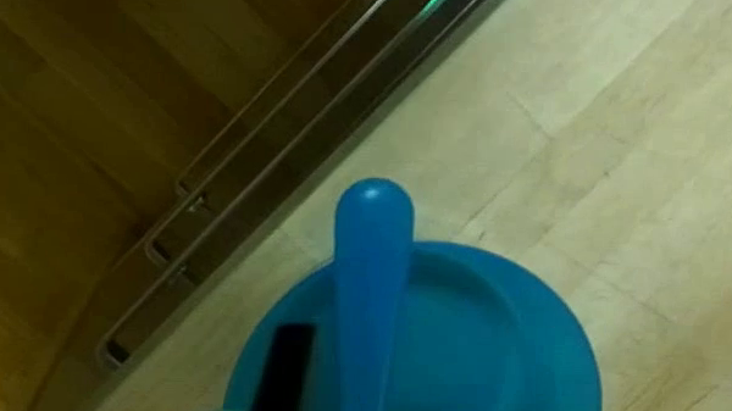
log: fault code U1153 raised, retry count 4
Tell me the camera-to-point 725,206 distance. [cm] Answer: 31.8 centimetres.
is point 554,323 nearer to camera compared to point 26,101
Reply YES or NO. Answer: YES.
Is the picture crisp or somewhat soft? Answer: Somewhat soft and blurry.
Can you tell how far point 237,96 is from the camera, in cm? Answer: 119.5 centimetres.
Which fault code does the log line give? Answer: U1153
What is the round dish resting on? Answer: The round dish is resting on a pale surface with a wood-like pattern.
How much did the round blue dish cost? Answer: Can't tell from the photo.
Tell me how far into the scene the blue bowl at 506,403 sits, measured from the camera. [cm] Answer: 30.0 centimetres.
